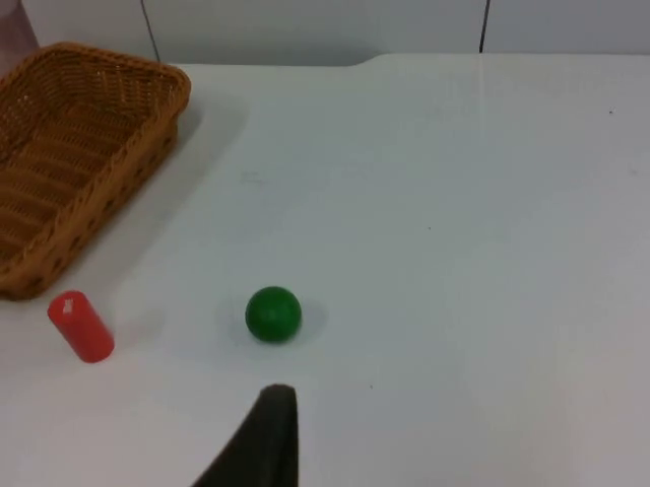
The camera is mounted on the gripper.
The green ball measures 43 mm across.
